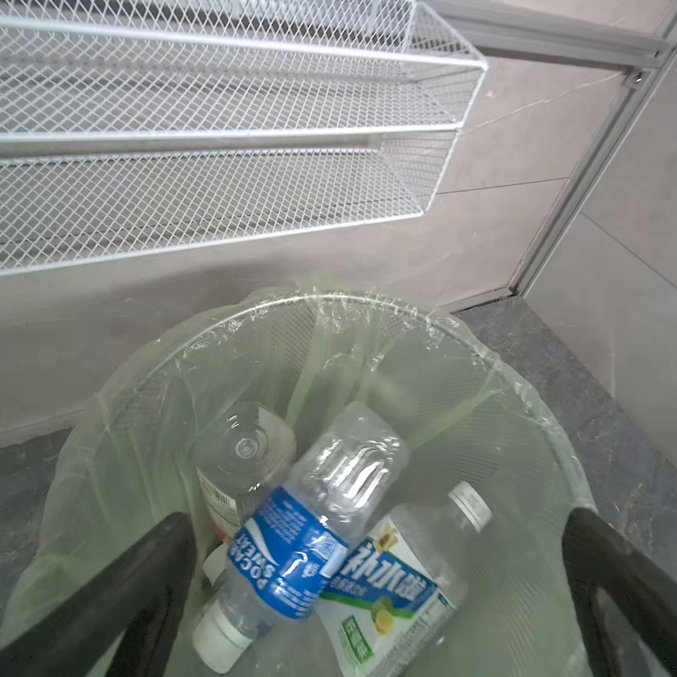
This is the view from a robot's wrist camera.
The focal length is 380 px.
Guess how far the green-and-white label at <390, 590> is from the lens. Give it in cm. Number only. 23.0
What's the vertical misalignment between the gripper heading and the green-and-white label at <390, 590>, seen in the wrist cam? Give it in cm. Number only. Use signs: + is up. -15.0
